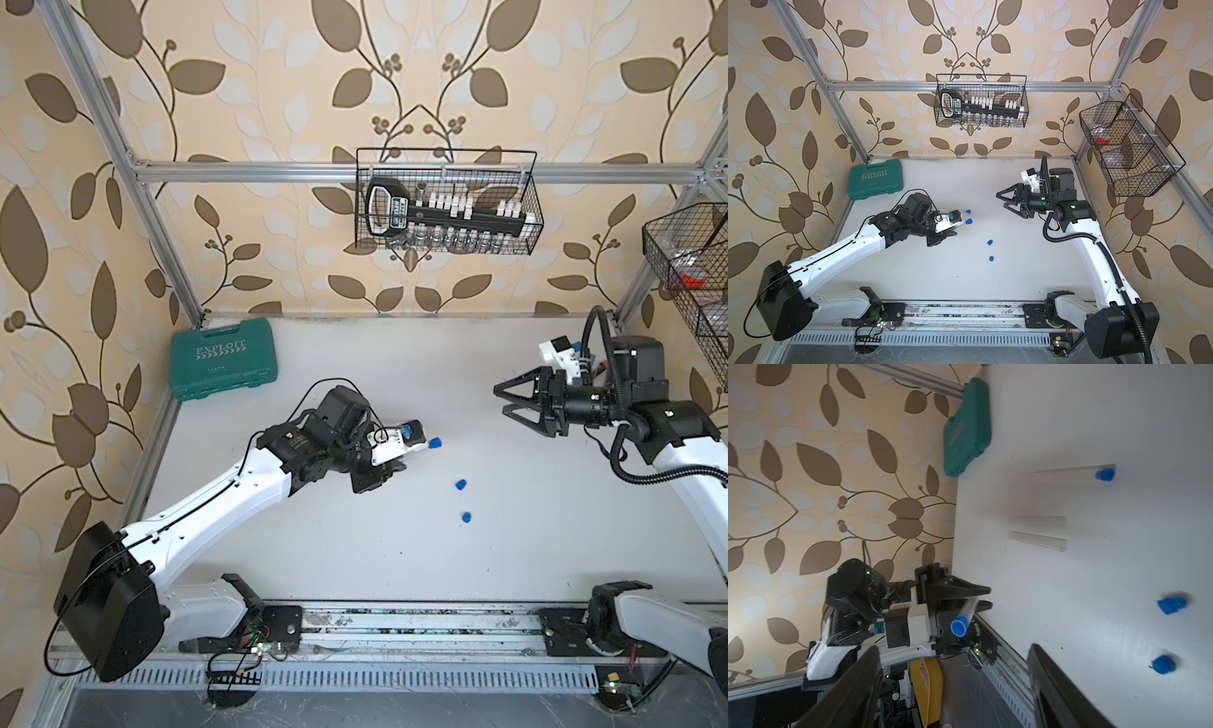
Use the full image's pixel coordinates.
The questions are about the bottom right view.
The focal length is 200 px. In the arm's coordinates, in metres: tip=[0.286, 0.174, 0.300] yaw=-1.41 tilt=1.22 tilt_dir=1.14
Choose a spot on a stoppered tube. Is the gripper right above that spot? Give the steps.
Stoppered tube: at (1072, 474)
Spot straight below the gripper: (1209, 607)
Offset right in the image ≈ -0.134 m
Offset up in the image ≈ 0.183 m
Image right, in the arm's axes = (cos(yaw), sin(yaw)) = (cos(-1.41), sin(-1.41)) = (0.160, -0.987)
Image up, in the arm's axes = (-sin(yaw), cos(yaw)) = (0.987, 0.160)
Move = offset right · image right + offset up · image up = -0.134 · (0.160, -0.987) + 0.183 · (0.987, 0.160) = (0.159, 0.162) m
Goal = tip + move = (0.286, 0.174) + (0.159, 0.162) = (0.445, 0.336) m
Distance to move = √(0.159² + 0.162²) = 0.227 m
Lined up (within 0.02 m)? 0.227 ≥ 0.02, so no
